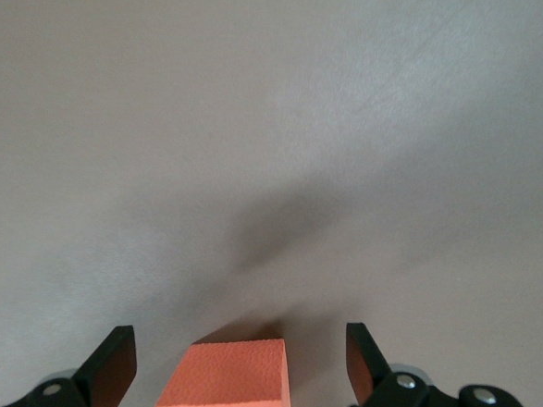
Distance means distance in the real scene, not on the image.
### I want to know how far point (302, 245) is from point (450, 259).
0.087m.

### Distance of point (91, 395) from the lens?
0.111m.

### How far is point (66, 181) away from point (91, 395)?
0.148m.

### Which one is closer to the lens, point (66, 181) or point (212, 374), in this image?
Point (212, 374).

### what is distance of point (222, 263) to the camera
0.218m.

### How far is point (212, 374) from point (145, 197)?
0.108m.

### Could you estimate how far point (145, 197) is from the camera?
0.216m.

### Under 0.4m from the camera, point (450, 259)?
Yes.

